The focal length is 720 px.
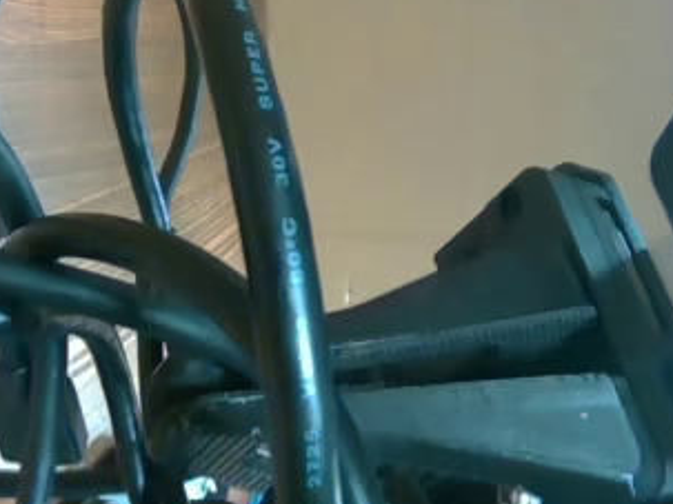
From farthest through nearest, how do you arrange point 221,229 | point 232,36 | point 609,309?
point 221,229
point 609,309
point 232,36

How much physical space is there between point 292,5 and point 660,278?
847mm

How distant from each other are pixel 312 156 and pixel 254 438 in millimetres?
882

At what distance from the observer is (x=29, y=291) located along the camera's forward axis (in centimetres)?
10.0

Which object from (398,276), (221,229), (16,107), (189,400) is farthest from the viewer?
(398,276)

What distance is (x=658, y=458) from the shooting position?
120 mm

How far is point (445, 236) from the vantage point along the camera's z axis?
97.8 cm

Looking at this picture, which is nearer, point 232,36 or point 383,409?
point 232,36

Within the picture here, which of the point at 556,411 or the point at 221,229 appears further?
the point at 221,229

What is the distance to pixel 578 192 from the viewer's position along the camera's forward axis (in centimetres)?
15.4

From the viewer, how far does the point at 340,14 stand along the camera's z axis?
915mm

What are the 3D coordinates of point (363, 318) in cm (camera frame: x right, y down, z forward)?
(0.5, 1.2, 12.6)

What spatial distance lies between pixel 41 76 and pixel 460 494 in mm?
467

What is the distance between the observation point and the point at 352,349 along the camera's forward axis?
122mm

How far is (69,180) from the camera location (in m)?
0.547

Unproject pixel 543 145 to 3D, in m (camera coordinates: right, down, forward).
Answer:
(0.263, -0.136, 0.910)

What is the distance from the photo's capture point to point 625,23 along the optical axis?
84.6 cm

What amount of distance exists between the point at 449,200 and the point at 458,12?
0.241m

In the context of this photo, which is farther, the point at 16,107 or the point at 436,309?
the point at 16,107

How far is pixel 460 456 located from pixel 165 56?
63.0 centimetres

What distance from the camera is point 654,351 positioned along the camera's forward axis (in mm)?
134

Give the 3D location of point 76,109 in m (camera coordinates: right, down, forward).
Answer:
(-0.197, -0.108, 0.549)

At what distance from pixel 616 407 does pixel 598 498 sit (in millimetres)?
16
